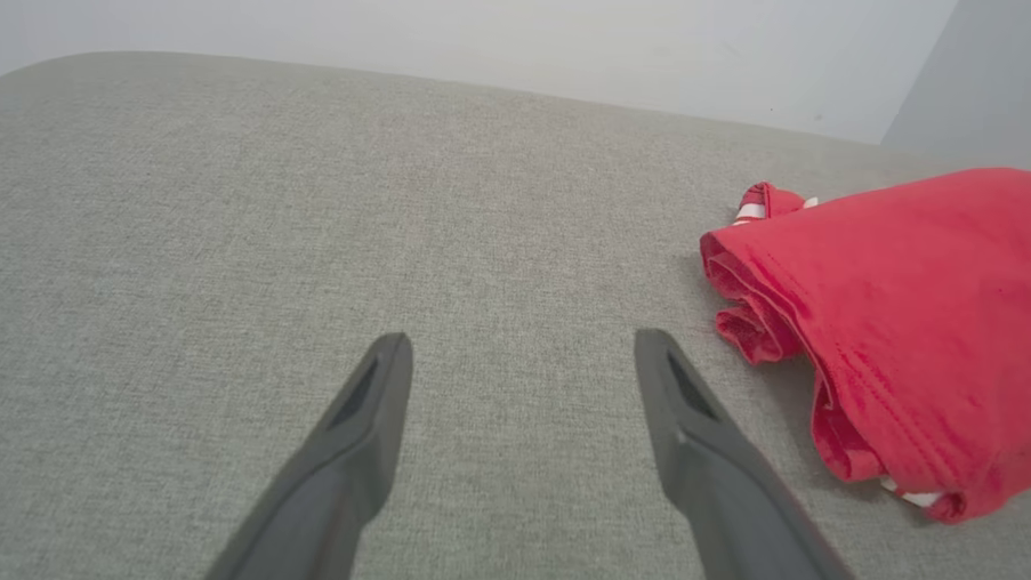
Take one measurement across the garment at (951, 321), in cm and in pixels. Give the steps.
True size ≈ 13.7 cm
Edge pixels: (896, 187), (1021, 490)
Size in the image = √((1021 - 896)² + (490 - 187)²) = 328 px
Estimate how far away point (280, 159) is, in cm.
32.3
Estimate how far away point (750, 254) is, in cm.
24.0
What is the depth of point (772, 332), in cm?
22.1
